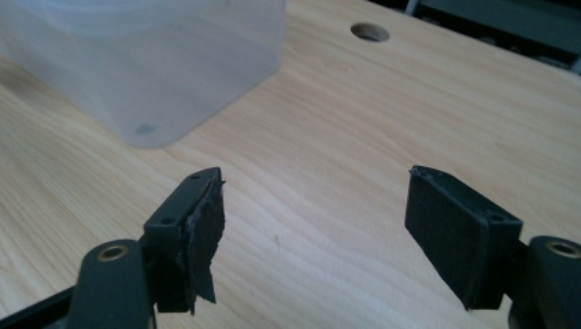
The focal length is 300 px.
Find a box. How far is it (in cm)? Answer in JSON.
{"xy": [150, 61], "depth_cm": 18.3}
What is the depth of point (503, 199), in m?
0.222
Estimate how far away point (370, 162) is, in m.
0.233
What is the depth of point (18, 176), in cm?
19.8
